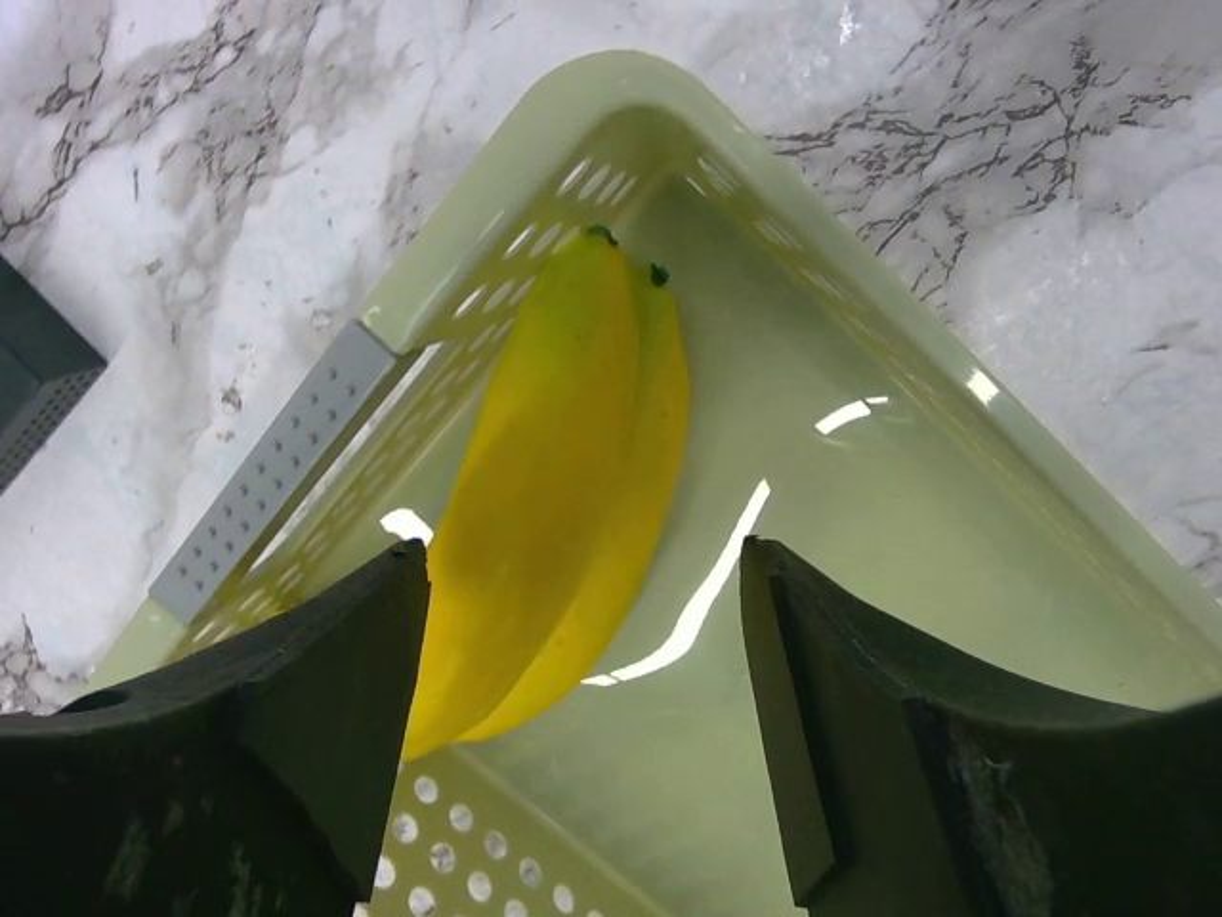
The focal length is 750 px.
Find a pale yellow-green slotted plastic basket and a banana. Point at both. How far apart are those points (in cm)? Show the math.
Pale yellow-green slotted plastic basket: pixel (854, 438), depth ≈ 20.5 cm
Banana: pixel (541, 472), depth ≈ 15.5 cm
Gap in the image plane ≈ 8.1 cm
Depth gap = 20.5 - 15.5 = 5.0 cm
Straight-line distance = sqrt(gap in the image plane^2 + depth gap^2) = sqrt(8.1^2 + 5.0^2) = 9.5 cm
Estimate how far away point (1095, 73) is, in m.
0.170
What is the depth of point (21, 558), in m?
0.263
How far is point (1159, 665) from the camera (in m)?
0.214
